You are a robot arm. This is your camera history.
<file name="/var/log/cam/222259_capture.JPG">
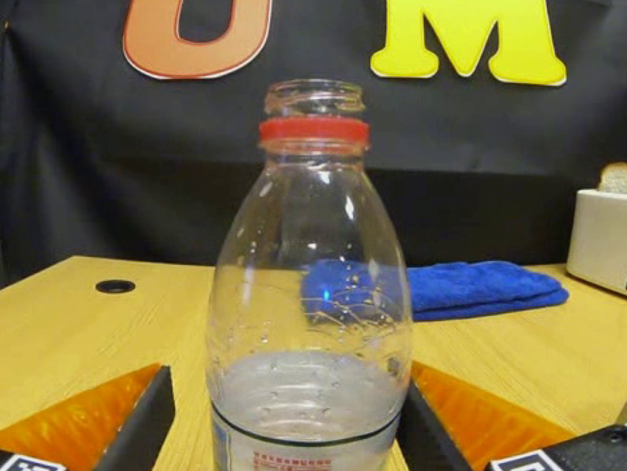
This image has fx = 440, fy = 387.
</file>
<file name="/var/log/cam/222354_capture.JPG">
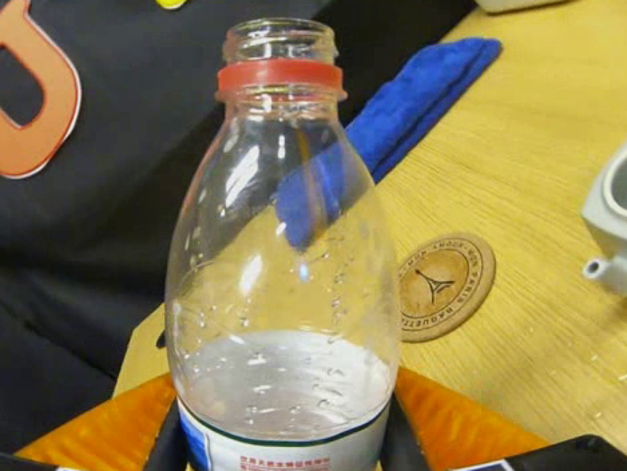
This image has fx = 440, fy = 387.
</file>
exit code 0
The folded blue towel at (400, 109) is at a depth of 48.0 centimetres.
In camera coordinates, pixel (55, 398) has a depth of 61.9 centimetres.
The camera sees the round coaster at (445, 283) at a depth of 26.3 centimetres.
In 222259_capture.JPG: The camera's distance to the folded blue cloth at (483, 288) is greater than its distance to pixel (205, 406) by 20.8 centimetres.
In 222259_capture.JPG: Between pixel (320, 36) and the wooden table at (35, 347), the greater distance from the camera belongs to pixel (320, 36).
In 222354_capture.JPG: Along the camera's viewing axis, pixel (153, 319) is 64.4 centimetres out.
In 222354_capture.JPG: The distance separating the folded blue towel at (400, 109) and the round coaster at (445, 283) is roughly 29.8 centimetres.
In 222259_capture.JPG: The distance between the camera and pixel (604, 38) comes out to 57.4 centimetres.
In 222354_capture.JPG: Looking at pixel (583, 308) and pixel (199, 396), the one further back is pixel (583, 308).
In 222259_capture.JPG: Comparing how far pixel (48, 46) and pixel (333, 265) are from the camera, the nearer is pixel (333, 265).
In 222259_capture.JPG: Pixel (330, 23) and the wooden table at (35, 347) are 61.9 centimetres apart.
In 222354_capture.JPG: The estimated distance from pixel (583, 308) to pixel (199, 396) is 18.5 centimetres.
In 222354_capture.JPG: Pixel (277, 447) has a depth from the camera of 8.6 centimetres.
